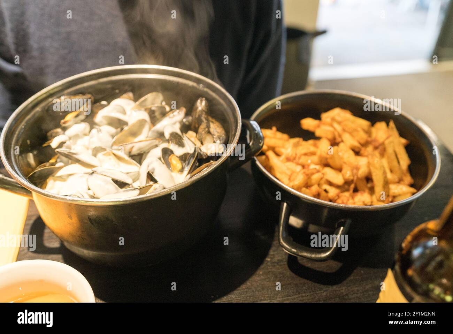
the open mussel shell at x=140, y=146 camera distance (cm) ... 40.2
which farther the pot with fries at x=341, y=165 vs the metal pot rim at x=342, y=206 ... pot with fries
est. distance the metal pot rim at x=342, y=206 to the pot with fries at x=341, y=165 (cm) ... 7.1
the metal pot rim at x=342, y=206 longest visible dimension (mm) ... 166
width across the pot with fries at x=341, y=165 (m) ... 0.174
